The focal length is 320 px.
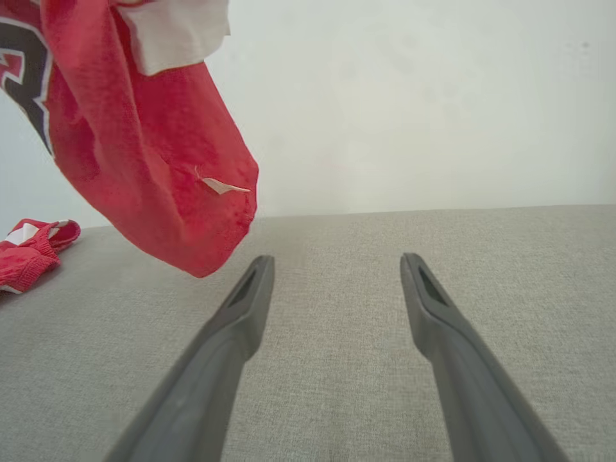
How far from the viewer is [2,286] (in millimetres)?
391

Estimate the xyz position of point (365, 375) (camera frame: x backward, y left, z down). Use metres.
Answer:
(-0.209, -0.040, 0.101)

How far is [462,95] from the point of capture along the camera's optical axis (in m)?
0.50

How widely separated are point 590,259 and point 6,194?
123.7 cm

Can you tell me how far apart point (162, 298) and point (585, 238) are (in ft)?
1.49

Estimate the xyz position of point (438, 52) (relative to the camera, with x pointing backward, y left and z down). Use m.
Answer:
(-0.492, -0.207, -0.283)

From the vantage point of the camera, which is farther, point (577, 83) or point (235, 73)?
point (235, 73)

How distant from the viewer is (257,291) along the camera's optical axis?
0.312ft

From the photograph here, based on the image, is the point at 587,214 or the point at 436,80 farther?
the point at 436,80

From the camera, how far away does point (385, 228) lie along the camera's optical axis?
39.5 centimetres

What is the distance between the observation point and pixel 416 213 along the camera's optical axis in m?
0.43

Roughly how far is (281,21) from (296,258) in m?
0.42

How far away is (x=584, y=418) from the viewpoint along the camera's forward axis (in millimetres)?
151

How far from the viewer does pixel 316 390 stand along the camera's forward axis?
20.8 cm

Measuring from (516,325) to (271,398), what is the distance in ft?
0.62

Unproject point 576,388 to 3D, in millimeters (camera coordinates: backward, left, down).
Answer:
(-166, -167, 98)

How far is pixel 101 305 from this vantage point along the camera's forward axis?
34.5 centimetres

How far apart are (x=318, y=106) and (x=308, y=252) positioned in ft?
1.07

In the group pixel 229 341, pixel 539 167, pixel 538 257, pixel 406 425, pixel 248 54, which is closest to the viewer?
pixel 229 341

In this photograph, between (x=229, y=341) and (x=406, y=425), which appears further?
(x=406, y=425)

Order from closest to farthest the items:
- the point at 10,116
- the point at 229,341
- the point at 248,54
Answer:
the point at 229,341 < the point at 248,54 < the point at 10,116

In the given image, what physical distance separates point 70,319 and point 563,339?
0.44 m

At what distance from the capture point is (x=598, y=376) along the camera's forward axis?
169 mm
